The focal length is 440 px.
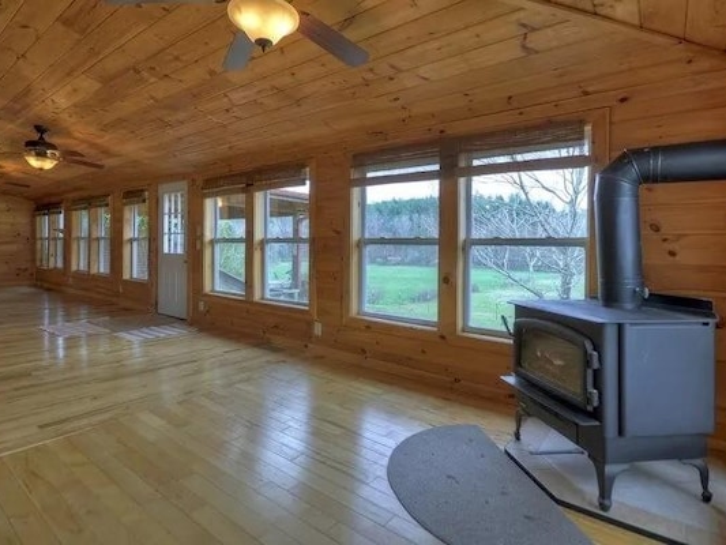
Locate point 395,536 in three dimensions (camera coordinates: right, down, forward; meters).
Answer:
(0.12, 1.00, 1.66)

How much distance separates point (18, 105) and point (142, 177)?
8.28 ft

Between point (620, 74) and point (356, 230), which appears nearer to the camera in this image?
point (620, 74)

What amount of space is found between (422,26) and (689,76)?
4.82 feet

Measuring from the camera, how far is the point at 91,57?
2976 mm

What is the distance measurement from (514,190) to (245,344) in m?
3.13

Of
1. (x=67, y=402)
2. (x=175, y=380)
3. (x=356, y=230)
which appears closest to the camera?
(x=67, y=402)

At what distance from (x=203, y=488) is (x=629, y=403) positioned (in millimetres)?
1880

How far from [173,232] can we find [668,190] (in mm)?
5899

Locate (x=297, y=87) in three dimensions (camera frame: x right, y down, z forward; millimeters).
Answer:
(-475, -1335, 3163)

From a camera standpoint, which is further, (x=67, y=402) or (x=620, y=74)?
(x=67, y=402)

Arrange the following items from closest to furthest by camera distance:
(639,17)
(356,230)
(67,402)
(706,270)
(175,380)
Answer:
1. (639,17)
2. (706,270)
3. (67,402)
4. (175,380)
5. (356,230)

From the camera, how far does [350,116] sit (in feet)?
11.5

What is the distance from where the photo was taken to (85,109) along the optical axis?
3.98 meters

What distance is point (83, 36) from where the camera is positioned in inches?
106

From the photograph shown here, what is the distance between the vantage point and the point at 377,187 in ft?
12.9

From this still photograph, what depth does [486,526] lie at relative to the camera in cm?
172

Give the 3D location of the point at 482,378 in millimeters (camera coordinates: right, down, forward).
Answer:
(881, 778, 3247)

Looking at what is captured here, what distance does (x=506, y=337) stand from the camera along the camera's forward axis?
3216mm

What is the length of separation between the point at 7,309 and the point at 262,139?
5.46m

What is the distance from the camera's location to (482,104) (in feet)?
9.96

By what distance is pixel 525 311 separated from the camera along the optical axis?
2374mm
